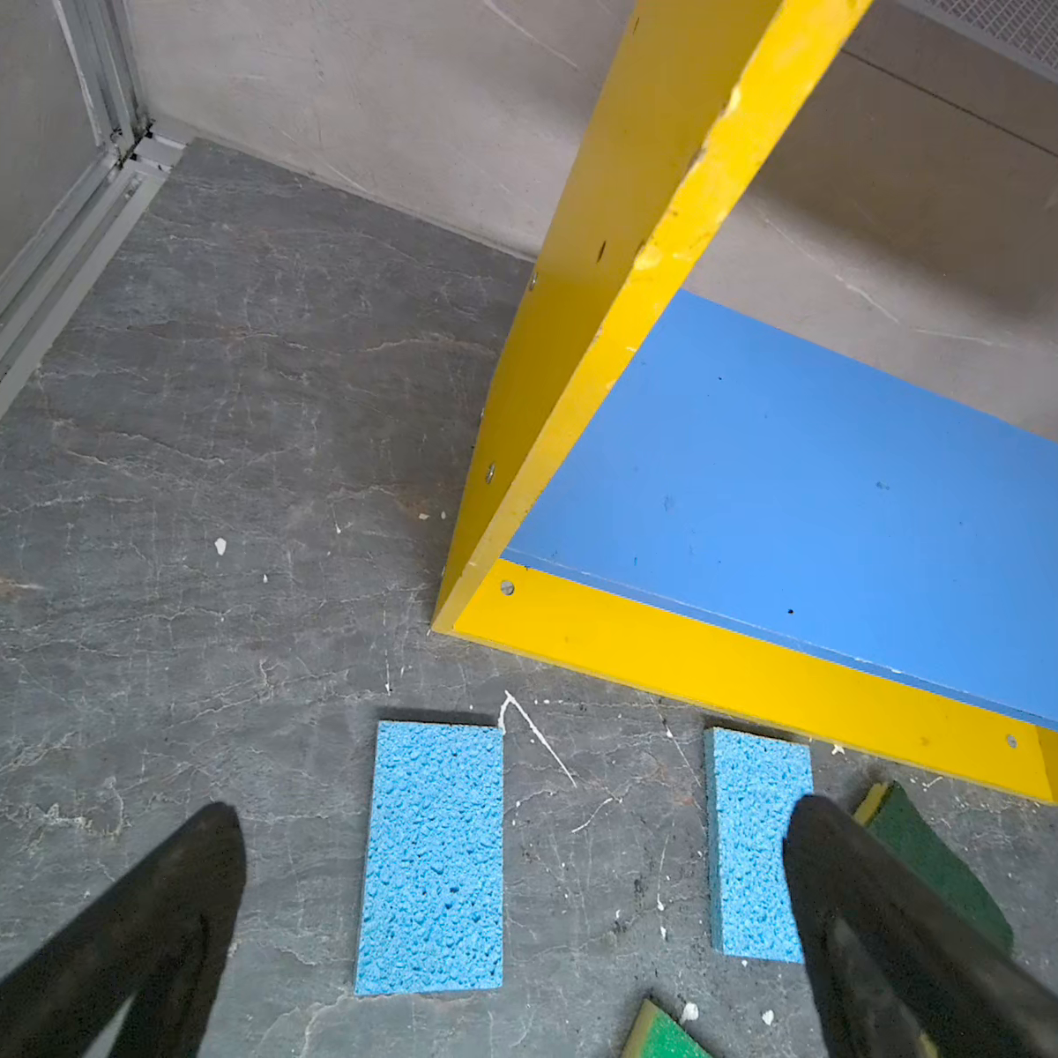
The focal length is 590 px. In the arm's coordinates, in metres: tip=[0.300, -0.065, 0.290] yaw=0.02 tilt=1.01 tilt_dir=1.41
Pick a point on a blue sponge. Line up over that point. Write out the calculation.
Blue sponge: pixel (434, 839)
Spot straight below the gripper: (377, 857)
Error right in the picture ≈ 0.030 m
Error up in the picture ≈ 0.007 m
Picture right, in the arm's axes = (cos(yaw), sin(yaw)) = (cos(0.02), sin(0.02)) = (1.000, 0.020)
Picture up, in the arm's axes = (-sin(yaw), cos(yaw)) = (-0.020, 1.000)
Move = error right · picture right + error up · picture up = 0.030 · (1.000, 0.020) + 0.007 · (-0.020, 1.000) = (0.030, 0.008) m
Goal = tip + move = (0.300, -0.065) + (0.030, 0.008) = (0.330, -0.057) m
Length of the move = √(0.030² + 0.008²) = 0.031 m
Lined up before moving (within 0.02 m)? 0.031 ≥ 0.02, so no
